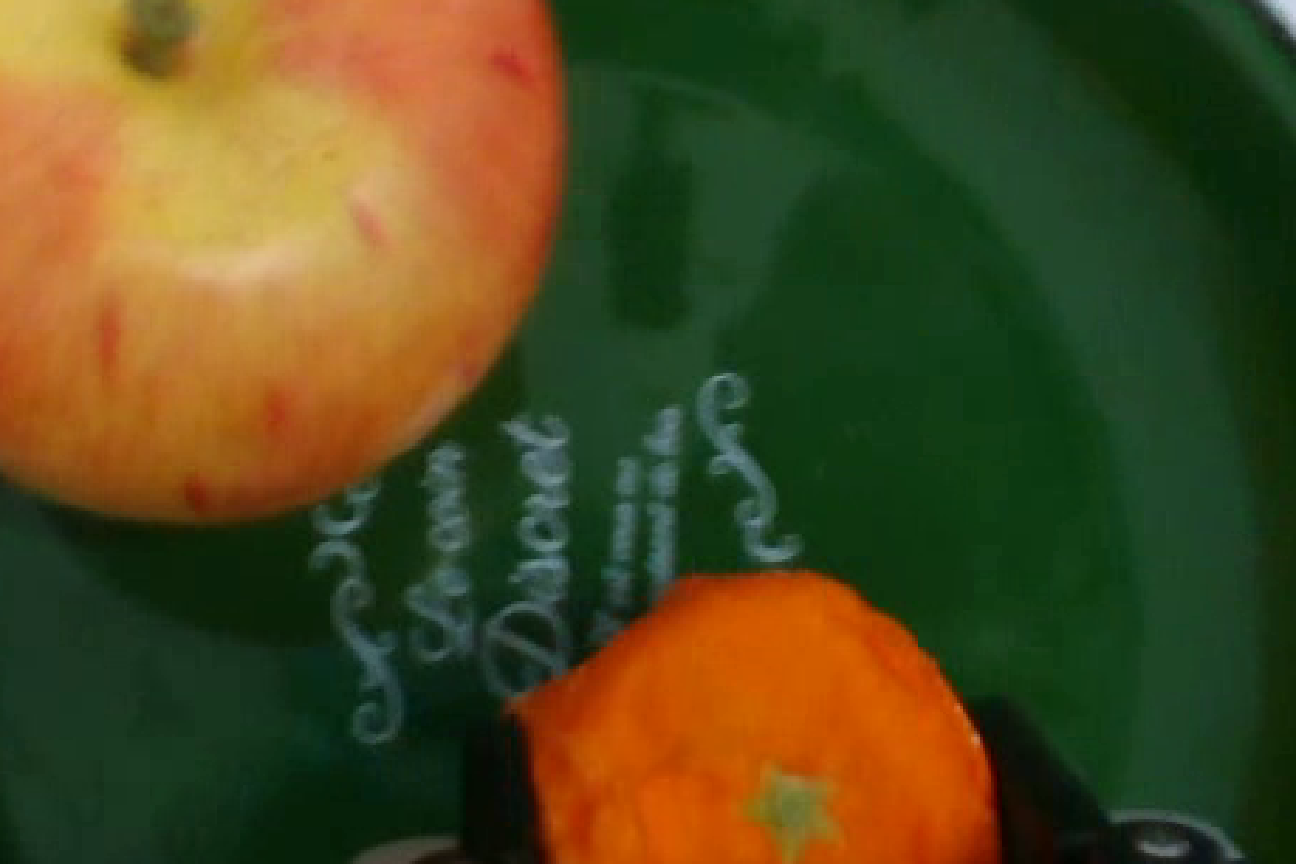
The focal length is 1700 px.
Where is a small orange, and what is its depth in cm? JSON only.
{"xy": [763, 777], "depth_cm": 16.7}
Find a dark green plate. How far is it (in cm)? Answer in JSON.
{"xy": [958, 297], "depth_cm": 22.1}
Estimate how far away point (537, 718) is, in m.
0.18
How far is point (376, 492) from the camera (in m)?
0.21
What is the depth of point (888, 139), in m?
0.22
